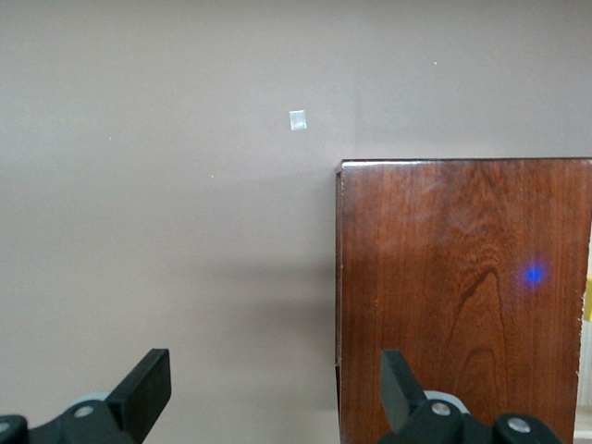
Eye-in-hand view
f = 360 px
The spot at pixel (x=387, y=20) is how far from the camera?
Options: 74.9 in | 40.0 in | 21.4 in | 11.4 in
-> 21.4 in
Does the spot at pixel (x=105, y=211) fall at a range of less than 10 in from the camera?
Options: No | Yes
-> No
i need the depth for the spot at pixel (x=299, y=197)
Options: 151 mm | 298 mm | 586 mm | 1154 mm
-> 586 mm
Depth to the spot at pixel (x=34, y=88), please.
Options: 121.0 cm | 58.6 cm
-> 58.6 cm
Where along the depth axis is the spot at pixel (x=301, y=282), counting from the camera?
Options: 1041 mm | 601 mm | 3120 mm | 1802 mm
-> 601 mm
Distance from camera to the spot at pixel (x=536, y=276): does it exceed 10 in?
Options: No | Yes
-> Yes
